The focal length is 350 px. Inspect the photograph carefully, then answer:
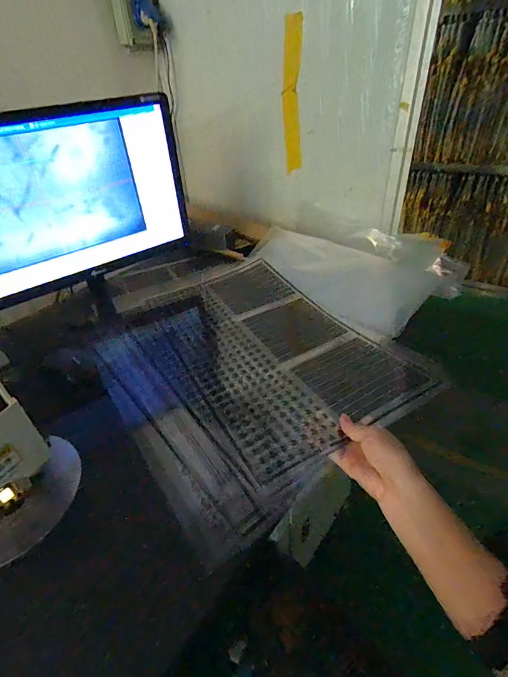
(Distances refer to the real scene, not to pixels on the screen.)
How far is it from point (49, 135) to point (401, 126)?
2.298ft

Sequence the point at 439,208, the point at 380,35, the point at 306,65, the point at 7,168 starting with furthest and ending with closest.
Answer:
the point at 439,208, the point at 306,65, the point at 380,35, the point at 7,168

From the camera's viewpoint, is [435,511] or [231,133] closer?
[435,511]

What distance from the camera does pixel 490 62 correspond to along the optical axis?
5.841 ft

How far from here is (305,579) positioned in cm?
40.1

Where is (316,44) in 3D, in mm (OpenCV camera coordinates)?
(141, -658, 789)

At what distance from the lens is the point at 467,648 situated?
1.113ft

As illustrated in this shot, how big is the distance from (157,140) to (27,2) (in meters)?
0.458

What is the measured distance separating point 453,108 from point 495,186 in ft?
1.662

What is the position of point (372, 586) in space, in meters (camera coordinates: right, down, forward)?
(0.128, 0.268, 0.382)

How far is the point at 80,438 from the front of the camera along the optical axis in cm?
50.4

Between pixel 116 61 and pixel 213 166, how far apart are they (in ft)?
1.197

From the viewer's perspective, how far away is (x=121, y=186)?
0.690 m

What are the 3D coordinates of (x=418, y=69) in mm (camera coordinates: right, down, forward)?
(329, -537, 704)

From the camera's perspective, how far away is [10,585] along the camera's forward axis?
38.2cm

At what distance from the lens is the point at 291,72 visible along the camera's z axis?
0.847m

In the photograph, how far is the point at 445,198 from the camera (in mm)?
2289

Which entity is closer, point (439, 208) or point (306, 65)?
point (306, 65)

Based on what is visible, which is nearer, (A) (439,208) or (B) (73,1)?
(B) (73,1)

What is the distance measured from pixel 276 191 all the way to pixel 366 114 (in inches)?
12.27

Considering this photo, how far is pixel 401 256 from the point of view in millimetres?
914

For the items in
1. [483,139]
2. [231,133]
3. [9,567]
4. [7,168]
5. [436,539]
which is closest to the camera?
[436,539]

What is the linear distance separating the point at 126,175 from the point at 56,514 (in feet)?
1.933
